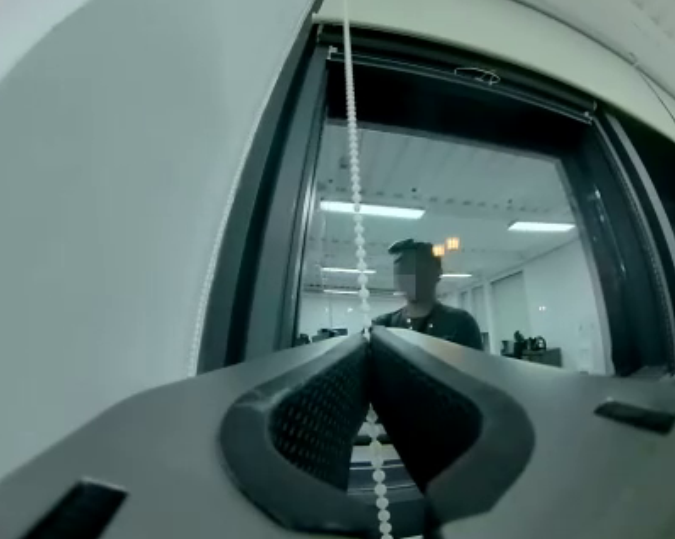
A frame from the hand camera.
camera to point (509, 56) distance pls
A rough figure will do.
38 cm
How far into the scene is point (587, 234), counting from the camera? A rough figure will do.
51 cm
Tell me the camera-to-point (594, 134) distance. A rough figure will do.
44 cm
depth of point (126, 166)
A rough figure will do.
12 cm
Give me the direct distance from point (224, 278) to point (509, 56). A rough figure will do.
73 cm
